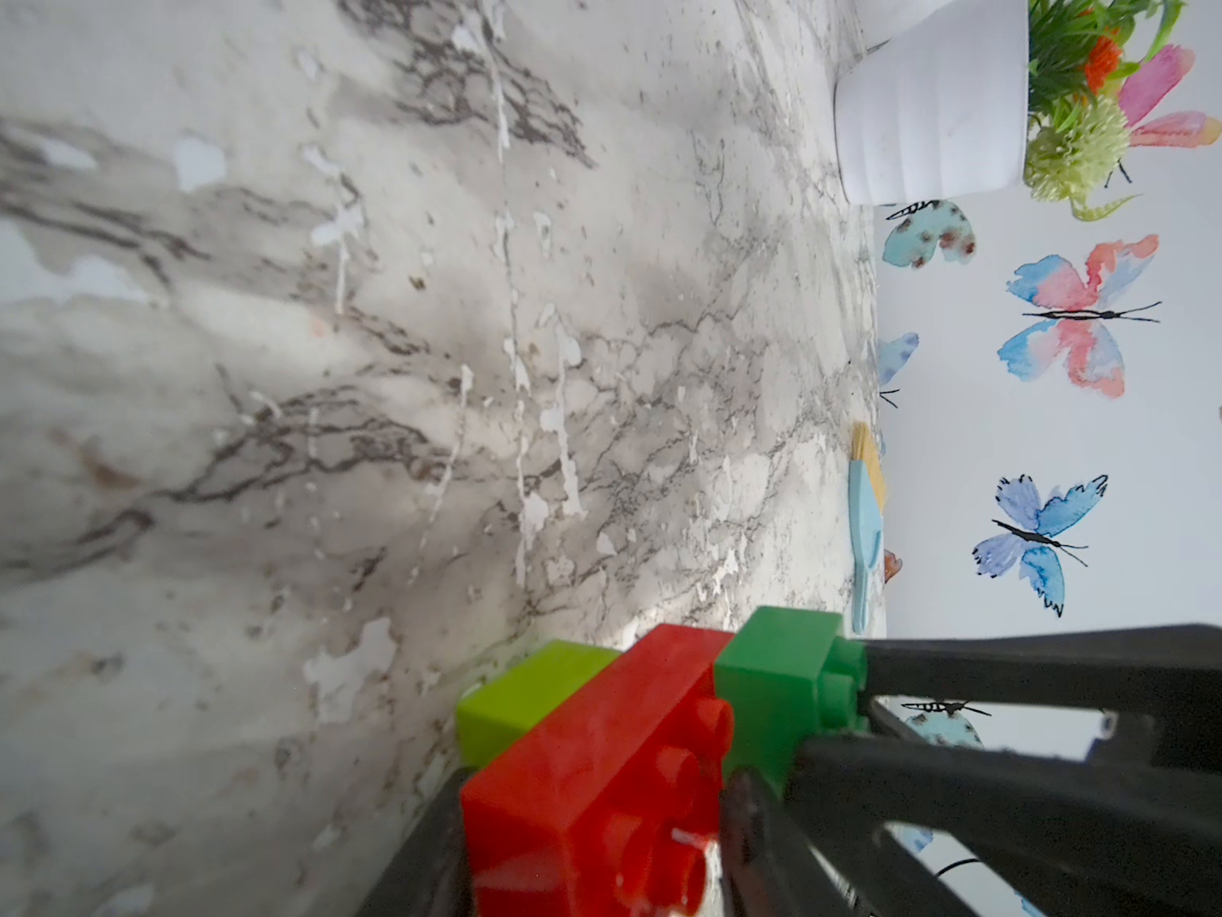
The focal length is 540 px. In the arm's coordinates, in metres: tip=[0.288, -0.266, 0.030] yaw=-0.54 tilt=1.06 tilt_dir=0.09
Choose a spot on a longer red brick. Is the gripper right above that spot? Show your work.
Longer red brick: pixel (598, 769)
Where the gripper would land: (510, 762)
Offset right in the image: about -0.021 m (measured in the arm's xy plane; from this camera angle, the point appears right of the landing spot)
Offset up in the image: about 0.013 m
Image right, in the arm's axes = (cos(yaw), sin(yaw)) = (cos(-0.54), sin(-0.54)) = (0.858, -0.514)
Image up, in the arm's axes = (-sin(yaw), cos(yaw)) = (0.514, 0.858)
Move = offset right * image right + offset up * image up = -0.021 * (0.858, -0.514) + 0.013 * (0.514, 0.858) = (-0.011, 0.022) m
Target = tip + move = (0.288, -0.266) + (-0.011, 0.022) = (0.277, -0.244) m
Distance to move = sqrt((-0.011)^2 + 0.022^2) = 0.025 m
Lined up (within 0.02 m)? 0.025 >= 0.02, so no
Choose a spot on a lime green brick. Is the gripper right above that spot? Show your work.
Lime green brick: pixel (524, 703)
Where the gripper would land: (510, 762)
Offset right in the image: about -0.013 m (measured in the arm's xy plane; from this camera angle, the point appears right of the landing spot)
Offset up in the image: about 0.016 m
Image right, in the arm's axes = (cos(yaw), sin(yaw)) = (cos(-0.54), sin(-0.54)) = (0.858, -0.514)
Image up, in the arm's axes = (-sin(yaw), cos(yaw)) = (0.514, 0.858)
Move = offset right * image right + offset up * image up = -0.013 * (0.858, -0.514) + 0.016 * (0.514, 0.858) = (-0.003, 0.020) m
Target = tip + move = (0.288, -0.266) + (-0.003, 0.020) = (0.285, -0.246) m
Distance to move = sqrt((-0.003)^2 + 0.020^2) = 0.02022 m
Lined up (within 0.02 m)? 0.02022 >= 0.02, so no
